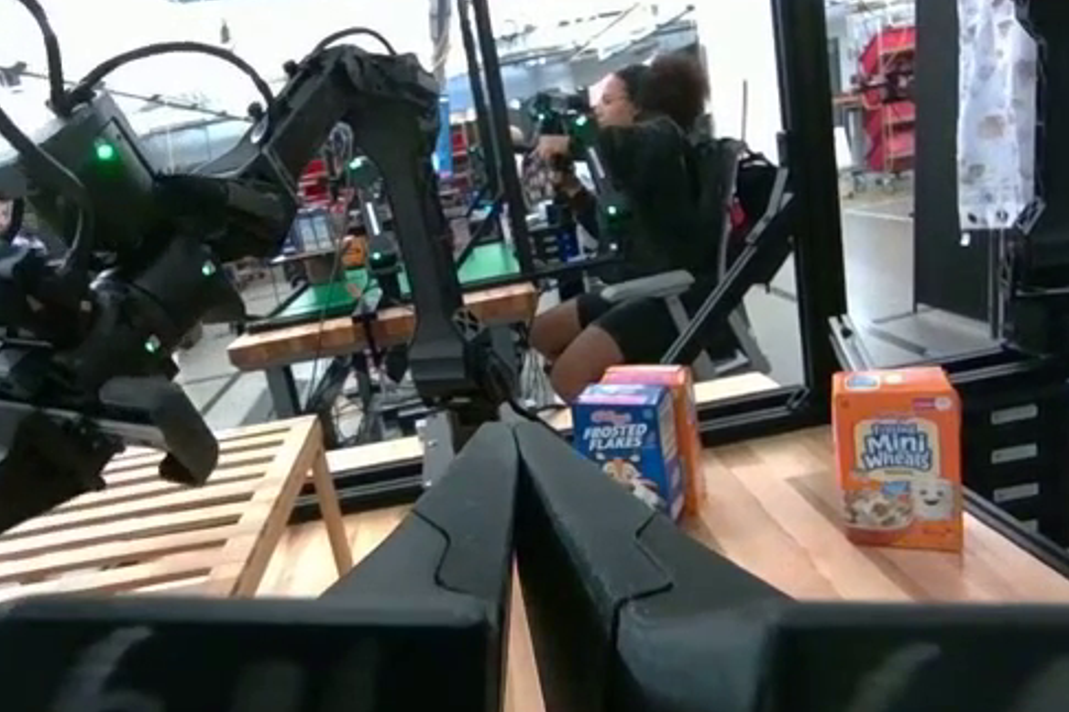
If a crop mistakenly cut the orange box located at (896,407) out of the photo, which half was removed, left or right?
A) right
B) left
A
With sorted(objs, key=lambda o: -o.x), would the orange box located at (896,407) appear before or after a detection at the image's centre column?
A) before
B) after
A
